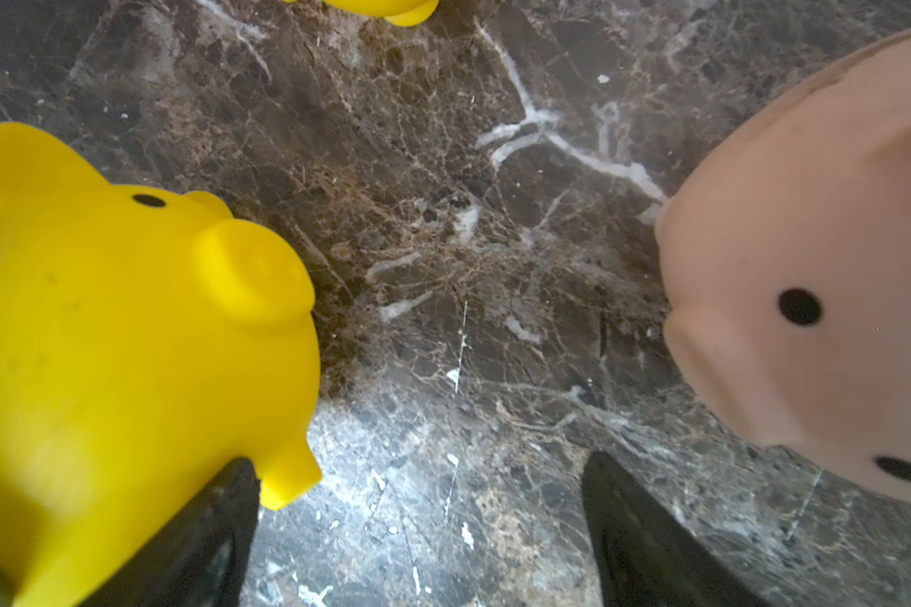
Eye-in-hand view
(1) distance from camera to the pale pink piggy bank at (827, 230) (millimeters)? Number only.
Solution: 82
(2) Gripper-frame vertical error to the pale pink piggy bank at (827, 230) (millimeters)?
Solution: up: 54
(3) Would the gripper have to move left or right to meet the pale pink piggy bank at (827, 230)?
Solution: right
